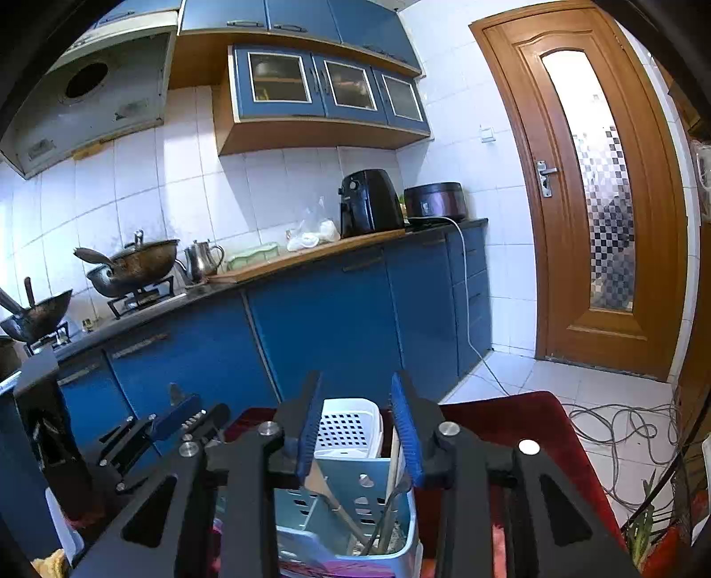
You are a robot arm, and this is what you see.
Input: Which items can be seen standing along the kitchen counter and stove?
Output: There are pans, a metal pot with a spout, a plastic bag, a black appliance and a round dark cooker.
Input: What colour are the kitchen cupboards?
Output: The kitchen cupboards are blue.
Input: Give the depth of point (519,393) relative to the camera. Round it. Reply in plain English.
Output: Somewhere near 108 cm.
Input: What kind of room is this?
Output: A kitchen.
Input: Which is the closer of the two, the spot @ (324,489) or the air fryer @ (368,202)? Reply in plain English.
Output: Going with the spot @ (324,489).
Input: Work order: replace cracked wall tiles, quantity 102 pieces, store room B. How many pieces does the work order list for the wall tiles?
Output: The work order lists 102 pieces.
Input: How far does the camera sit from the worktop @ (310,253)? Round it. Reply in plain English.
Output: I'd estimate 69 cm.
Input: Checking: how far is the white basket @ (351,426) from my camera right now? Round it. Reply in plain English.
Output: Maybe 33 cm.
